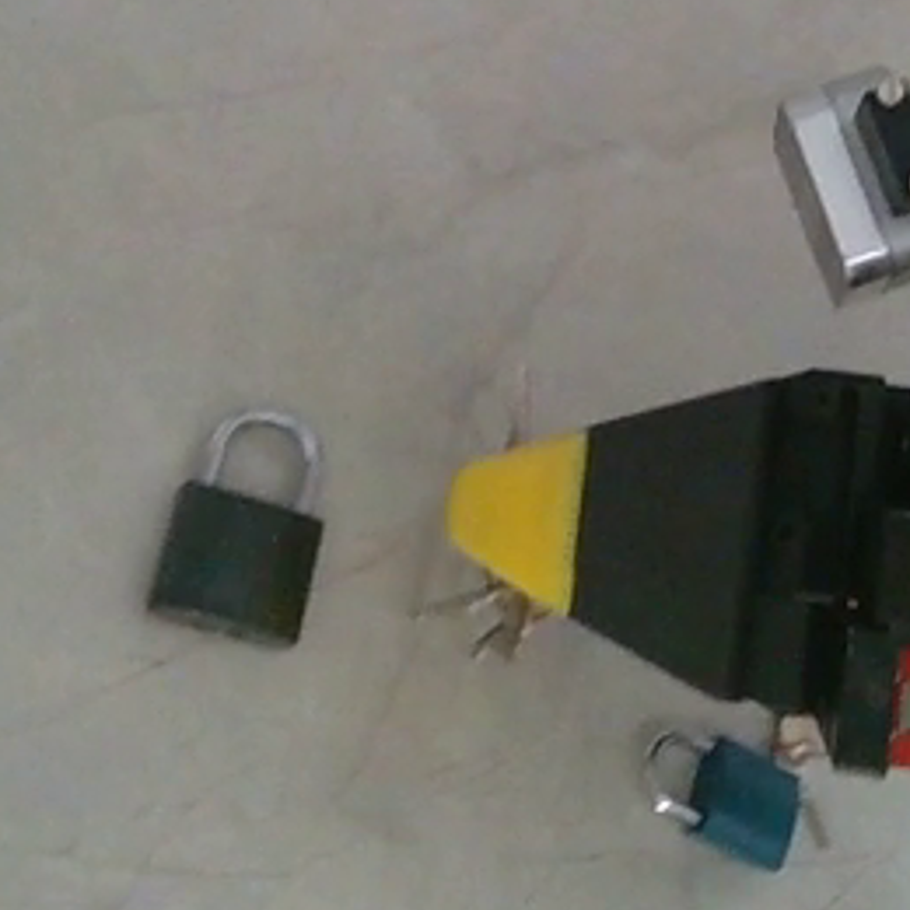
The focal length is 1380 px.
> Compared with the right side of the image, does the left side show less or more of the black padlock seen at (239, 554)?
more
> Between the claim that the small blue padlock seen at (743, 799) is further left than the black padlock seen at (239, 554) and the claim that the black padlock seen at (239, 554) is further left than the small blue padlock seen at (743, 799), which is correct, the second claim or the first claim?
the second claim
